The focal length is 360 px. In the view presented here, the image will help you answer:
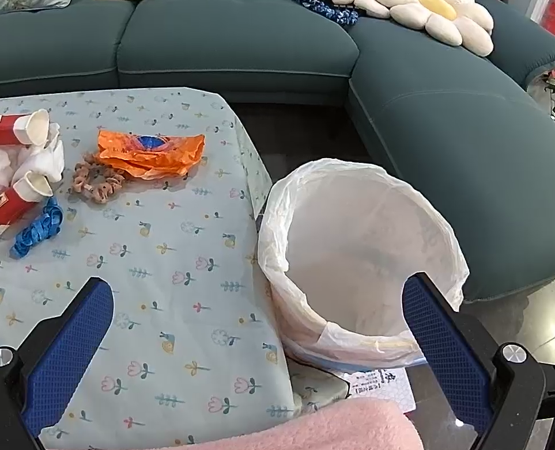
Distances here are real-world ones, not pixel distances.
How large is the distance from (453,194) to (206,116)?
472 millimetres

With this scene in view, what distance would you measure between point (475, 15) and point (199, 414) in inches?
61.93

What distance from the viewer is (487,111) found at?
2.568 feet

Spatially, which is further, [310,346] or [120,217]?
[120,217]

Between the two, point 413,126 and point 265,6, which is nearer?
point 413,126

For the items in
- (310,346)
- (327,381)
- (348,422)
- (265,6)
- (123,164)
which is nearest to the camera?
(348,422)

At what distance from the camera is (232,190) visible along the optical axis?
448mm

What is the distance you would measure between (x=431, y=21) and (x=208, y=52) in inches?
33.09

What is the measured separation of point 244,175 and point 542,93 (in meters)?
1.773

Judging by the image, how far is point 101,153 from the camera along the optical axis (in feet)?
1.297

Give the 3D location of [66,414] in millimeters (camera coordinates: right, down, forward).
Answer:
(-182, 177, 246)

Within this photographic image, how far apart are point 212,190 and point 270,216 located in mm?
101

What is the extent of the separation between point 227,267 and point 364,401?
0.642ft

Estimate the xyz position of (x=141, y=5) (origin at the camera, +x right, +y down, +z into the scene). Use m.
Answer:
(-0.440, -0.703, 0.938)

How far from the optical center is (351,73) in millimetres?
977

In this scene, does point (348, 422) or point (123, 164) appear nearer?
point (348, 422)

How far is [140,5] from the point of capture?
3.086ft

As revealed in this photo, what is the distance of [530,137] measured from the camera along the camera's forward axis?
75.4cm

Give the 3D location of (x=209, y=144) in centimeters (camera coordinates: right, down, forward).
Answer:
(-9.7, -11.4, 49.5)

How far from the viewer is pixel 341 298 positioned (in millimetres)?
525

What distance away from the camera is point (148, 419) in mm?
265

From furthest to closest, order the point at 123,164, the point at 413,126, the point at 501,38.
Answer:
the point at 501,38, the point at 413,126, the point at 123,164

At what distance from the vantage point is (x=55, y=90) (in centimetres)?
80.9
